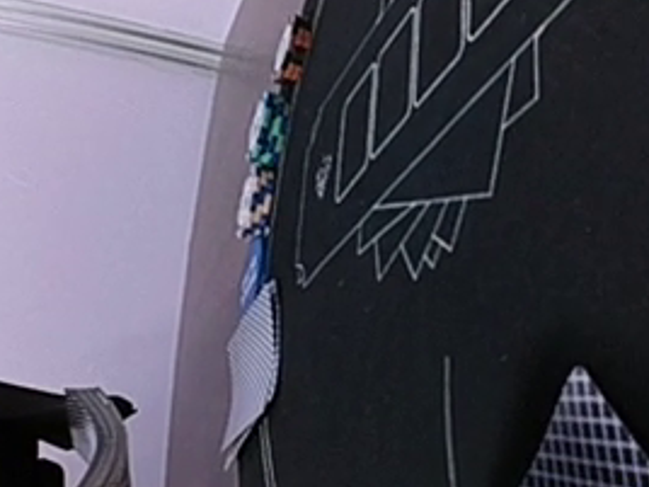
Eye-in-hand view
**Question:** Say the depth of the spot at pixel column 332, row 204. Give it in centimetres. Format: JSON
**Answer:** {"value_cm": 31.7}

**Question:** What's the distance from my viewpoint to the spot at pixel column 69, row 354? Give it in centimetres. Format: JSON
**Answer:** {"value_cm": 78.5}

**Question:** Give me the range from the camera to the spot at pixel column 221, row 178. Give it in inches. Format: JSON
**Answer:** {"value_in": 26.3}

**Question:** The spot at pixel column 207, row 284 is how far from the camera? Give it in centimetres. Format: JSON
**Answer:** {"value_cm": 62.7}

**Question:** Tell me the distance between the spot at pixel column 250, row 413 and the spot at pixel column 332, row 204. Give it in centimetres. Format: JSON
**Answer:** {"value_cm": 11.7}

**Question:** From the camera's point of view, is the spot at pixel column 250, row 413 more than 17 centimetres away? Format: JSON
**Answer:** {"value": true}

